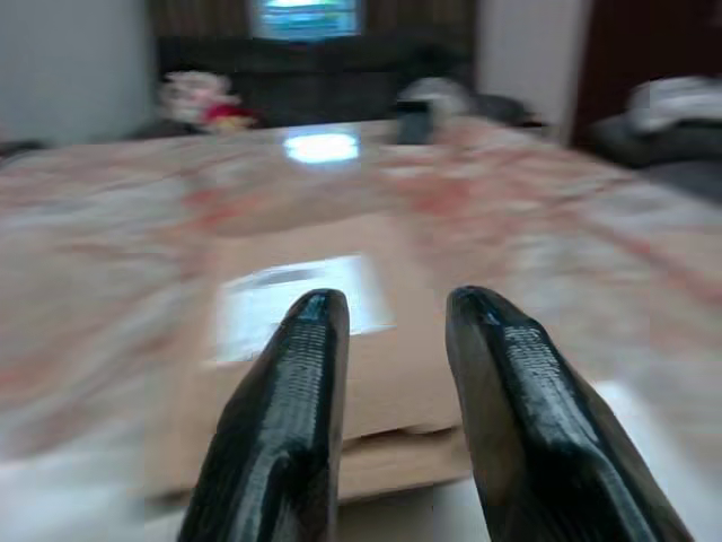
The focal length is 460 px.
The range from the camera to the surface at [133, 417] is 24.8 centimetres.
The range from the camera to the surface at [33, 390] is 27.3 centimetres.
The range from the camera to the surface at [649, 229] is 43.6 centimetres.
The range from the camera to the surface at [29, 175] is 82.9 centimetres.
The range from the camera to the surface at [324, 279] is 33.9 centimetres.
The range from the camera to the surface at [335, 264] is 35.9 centimetres.
